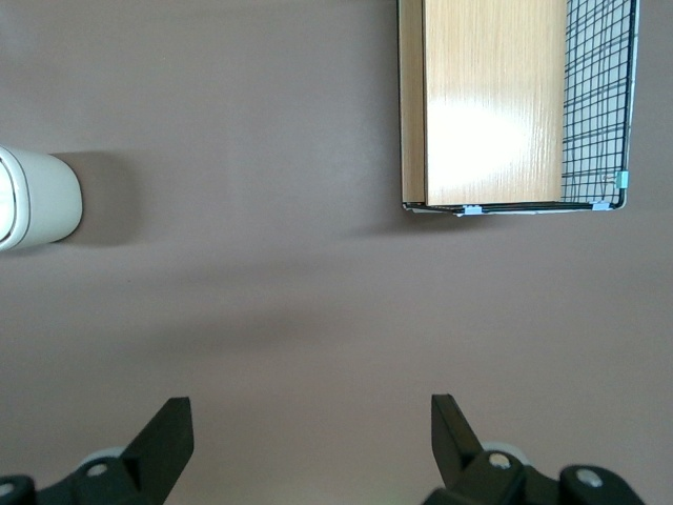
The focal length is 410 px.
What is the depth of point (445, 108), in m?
0.442
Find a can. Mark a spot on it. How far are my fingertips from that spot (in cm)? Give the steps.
Where the fingertips would meet: at (315, 392), depth ≈ 15.5 cm
Can: at (37, 198), depth ≈ 48.8 cm
Ahead = object depth - fingertip depth = 48.8 - 15.5 = 33.3 cm
Right of the fingertips ≈ -36.0 cm
Down from the fingertips ≈ -12.0 cm
Total distance = √(ahead² + right² + down²) = √(33.3² + (-36.0)² + (-12.0)²) = 50.5 cm
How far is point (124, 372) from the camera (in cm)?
63.0
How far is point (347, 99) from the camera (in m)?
0.592
